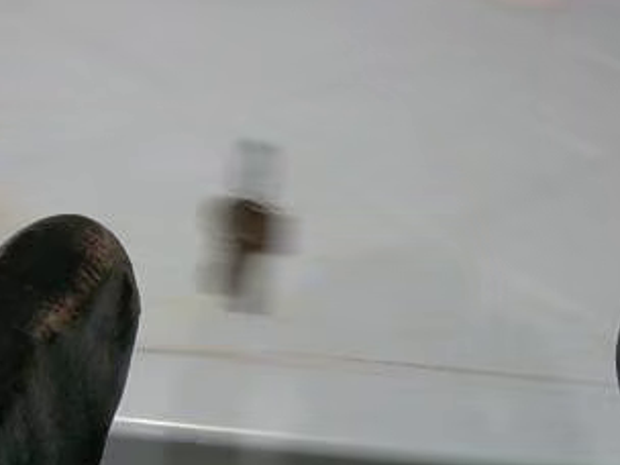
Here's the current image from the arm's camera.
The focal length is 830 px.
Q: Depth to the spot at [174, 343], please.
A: Depth: 0.246m.
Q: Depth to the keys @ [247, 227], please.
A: Depth: 0.293m.
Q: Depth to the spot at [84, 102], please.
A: Depth: 0.355m.
